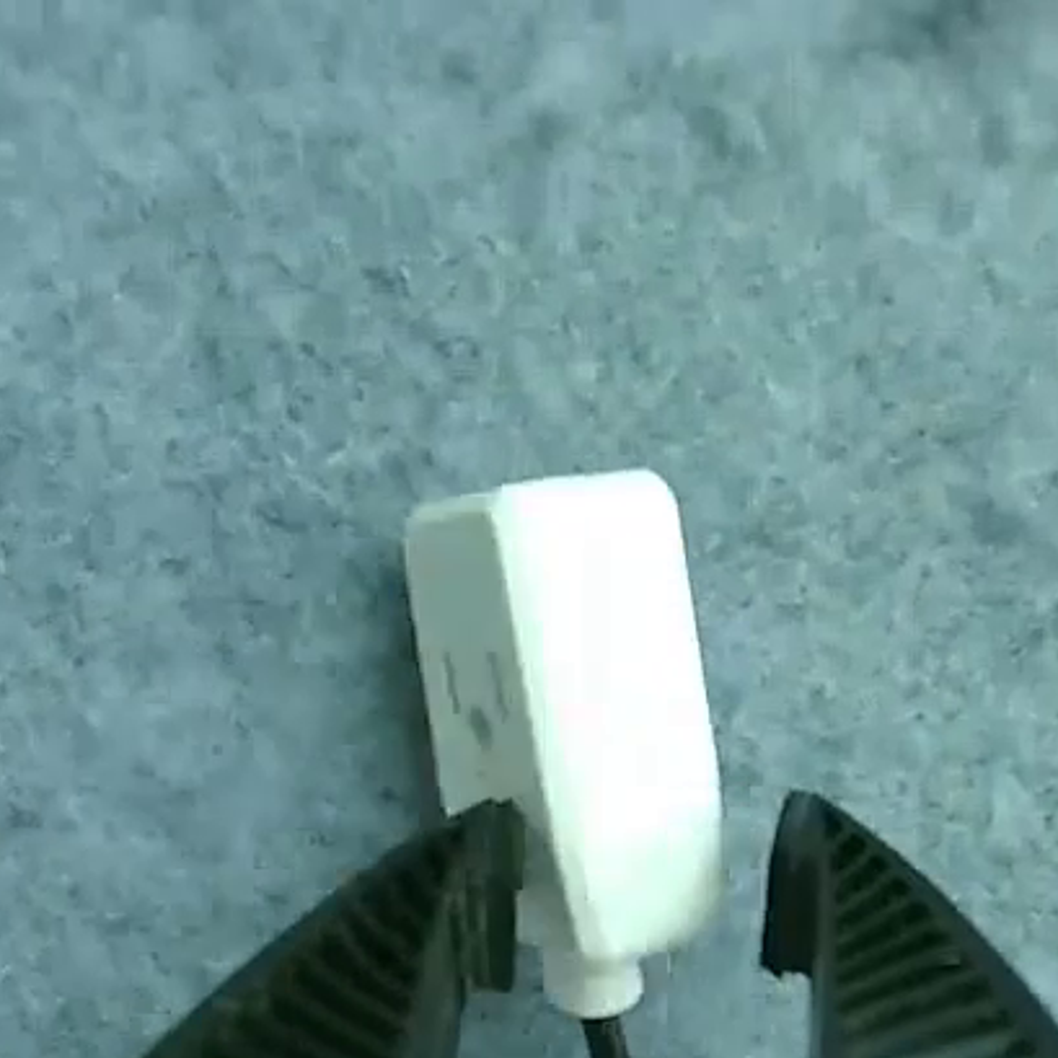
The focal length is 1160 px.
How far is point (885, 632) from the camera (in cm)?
14.0
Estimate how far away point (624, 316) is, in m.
0.136
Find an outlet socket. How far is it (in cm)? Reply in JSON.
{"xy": [560, 671], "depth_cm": 11.1}
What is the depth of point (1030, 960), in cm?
14.4
